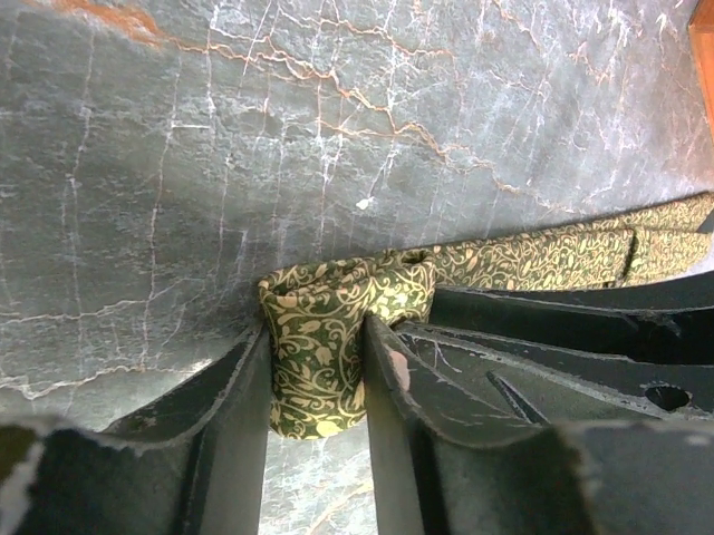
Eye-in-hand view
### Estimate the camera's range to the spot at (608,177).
29.1 cm, roughly.

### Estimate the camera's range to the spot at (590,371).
13.9 cm, roughly.

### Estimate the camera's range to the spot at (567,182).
25.7 cm, roughly.

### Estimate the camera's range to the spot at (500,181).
21.4 cm, roughly.

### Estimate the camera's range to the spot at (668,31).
27.7 cm, roughly.

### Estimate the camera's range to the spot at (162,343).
12.7 cm, roughly.

